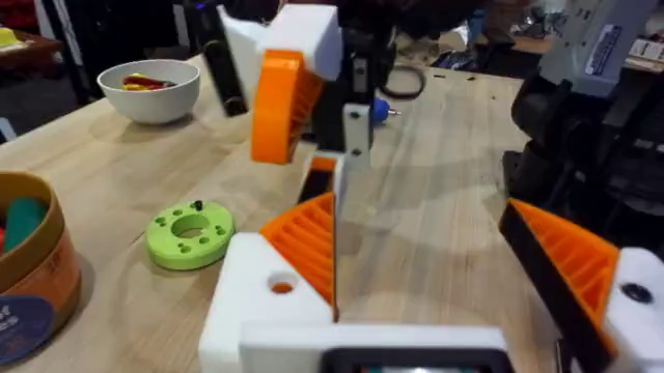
### The round green disc: how wide in meters? Roughly is fine. Digits only.
0.08

